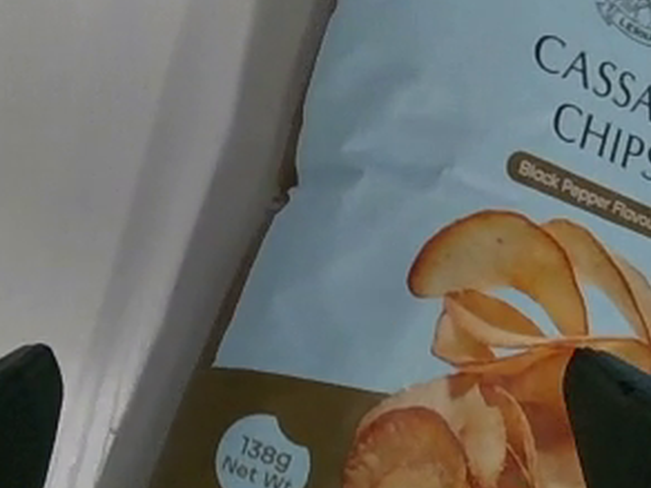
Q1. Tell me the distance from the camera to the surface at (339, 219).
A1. 9.7 in

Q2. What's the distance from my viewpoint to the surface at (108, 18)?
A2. 10.9 in

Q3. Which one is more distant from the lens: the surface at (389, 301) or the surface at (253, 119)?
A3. the surface at (253, 119)

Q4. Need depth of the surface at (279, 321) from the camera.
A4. 9.7 in

